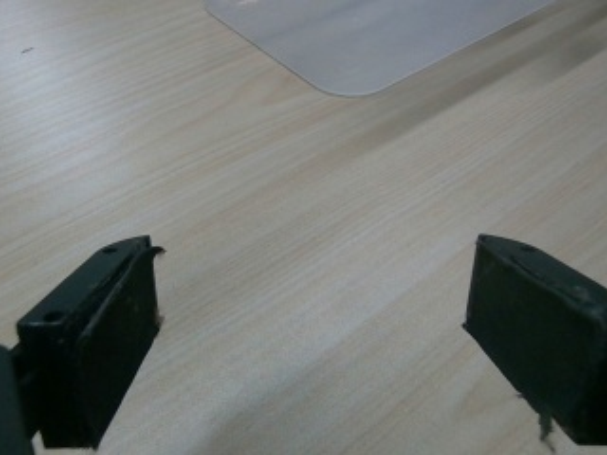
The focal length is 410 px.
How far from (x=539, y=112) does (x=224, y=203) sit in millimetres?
186

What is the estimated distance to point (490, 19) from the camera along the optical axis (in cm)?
31.5

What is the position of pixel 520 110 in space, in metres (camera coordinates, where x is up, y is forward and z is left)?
(0.067, 0.240, -0.123)

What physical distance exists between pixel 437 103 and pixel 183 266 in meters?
0.173

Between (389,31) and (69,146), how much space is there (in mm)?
227

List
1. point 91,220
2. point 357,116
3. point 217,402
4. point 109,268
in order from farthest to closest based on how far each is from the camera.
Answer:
1. point 357,116
2. point 91,220
3. point 217,402
4. point 109,268

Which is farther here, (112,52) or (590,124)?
(112,52)

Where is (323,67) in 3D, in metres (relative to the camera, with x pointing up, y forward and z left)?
(0.103, 0.264, -0.012)

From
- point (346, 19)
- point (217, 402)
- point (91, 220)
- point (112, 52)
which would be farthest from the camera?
point (346, 19)

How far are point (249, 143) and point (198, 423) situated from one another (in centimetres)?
13.9

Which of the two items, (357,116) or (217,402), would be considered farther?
(357,116)

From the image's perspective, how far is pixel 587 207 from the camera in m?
0.194

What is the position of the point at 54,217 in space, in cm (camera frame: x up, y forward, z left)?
(0.5, 18.3, 11.6)

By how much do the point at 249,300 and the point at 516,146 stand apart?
161mm

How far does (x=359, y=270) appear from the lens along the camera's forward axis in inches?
6.69

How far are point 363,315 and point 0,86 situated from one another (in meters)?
0.261

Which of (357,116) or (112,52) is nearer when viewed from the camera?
(357,116)

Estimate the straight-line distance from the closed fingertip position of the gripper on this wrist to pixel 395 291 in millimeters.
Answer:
63

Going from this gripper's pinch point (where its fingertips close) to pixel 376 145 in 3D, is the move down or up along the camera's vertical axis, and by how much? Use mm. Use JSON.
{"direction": "up", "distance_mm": 50}

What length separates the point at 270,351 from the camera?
0.147 meters

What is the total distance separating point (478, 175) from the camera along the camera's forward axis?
0.205 meters

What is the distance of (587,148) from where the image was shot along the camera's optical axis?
221mm

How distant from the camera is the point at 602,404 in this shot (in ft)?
0.228

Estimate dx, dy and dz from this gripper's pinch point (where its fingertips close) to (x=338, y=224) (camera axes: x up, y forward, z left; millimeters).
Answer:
(8, 71, -12)

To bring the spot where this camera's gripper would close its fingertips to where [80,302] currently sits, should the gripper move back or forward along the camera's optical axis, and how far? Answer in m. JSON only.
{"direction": "back", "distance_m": 0.047}

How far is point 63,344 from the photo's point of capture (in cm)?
6.0

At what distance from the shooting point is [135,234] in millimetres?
179
